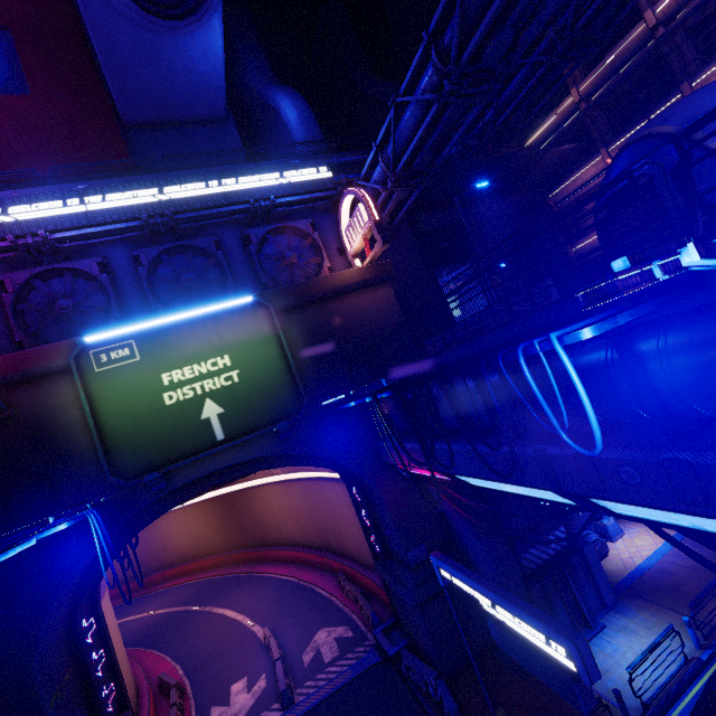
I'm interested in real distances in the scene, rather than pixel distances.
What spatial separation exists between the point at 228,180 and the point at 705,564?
21400 millimetres

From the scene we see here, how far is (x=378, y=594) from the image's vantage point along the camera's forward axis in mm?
22750

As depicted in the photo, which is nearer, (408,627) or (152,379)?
(152,379)

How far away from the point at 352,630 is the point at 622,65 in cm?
3839

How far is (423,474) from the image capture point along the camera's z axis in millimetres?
15602

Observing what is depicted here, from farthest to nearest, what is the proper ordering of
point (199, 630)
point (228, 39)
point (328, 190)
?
point (228, 39)
point (199, 630)
point (328, 190)

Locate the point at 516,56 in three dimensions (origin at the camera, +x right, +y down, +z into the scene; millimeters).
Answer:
(5324, -10139, 12039)

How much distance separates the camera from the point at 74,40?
25516mm

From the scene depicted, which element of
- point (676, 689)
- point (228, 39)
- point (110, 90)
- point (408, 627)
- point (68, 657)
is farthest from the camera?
point (228, 39)

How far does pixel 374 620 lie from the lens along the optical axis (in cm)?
2042

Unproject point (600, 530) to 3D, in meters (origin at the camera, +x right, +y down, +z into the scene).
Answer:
(13.76, 9.82, 20.34)

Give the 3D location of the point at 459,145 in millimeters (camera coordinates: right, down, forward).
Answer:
(6213, -13010, 21969)

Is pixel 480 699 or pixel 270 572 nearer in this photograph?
pixel 480 699

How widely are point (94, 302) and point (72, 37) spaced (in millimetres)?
23514

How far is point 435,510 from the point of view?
7.44 meters

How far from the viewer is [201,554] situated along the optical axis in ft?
140

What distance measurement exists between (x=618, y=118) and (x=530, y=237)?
27.1 m

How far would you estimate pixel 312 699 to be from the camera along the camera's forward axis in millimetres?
17203

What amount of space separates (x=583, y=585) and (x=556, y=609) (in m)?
1.75

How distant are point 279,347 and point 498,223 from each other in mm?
24173

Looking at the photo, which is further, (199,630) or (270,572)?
(270,572)

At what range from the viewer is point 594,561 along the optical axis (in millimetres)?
15891

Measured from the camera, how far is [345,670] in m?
18.2
